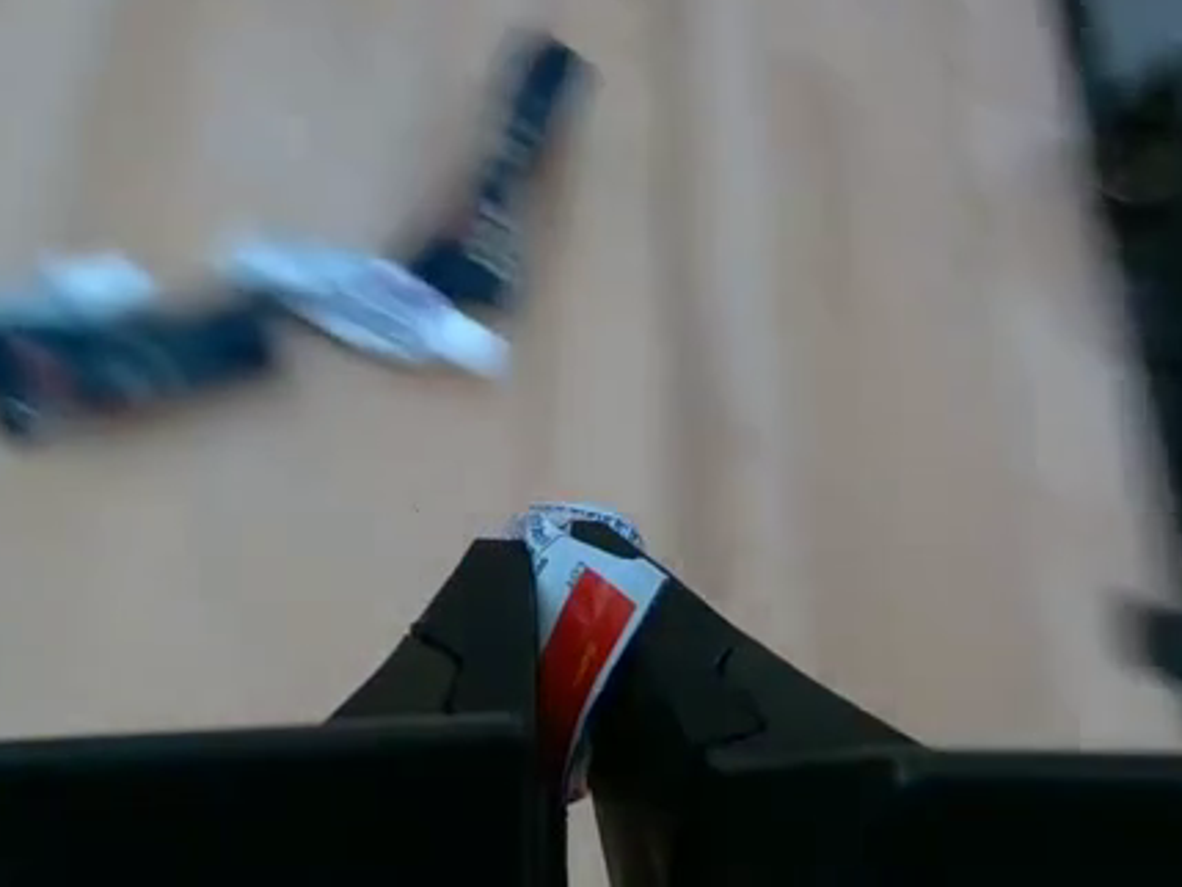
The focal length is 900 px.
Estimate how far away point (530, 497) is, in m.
0.316
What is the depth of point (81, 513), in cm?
30.0
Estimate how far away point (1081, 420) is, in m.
0.345
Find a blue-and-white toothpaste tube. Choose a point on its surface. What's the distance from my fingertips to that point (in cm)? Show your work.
Where the fingertips would meet: pixel (553, 557), depth ≈ 11.0 cm
Blue-and-white toothpaste tube: pixel (337, 285), depth ≈ 31.6 cm
Forward = object depth − fingertip depth = 31.6 − 11.0 = 20.6 cm
Right of the fingertips ≈ -5.7 cm
Down from the fingertips ≈ -6.0 cm
Straight-line distance = √(forward² + right² + down²) = √(20.6² + (-5.7)² + (-6.0)²) = 22.2 cm
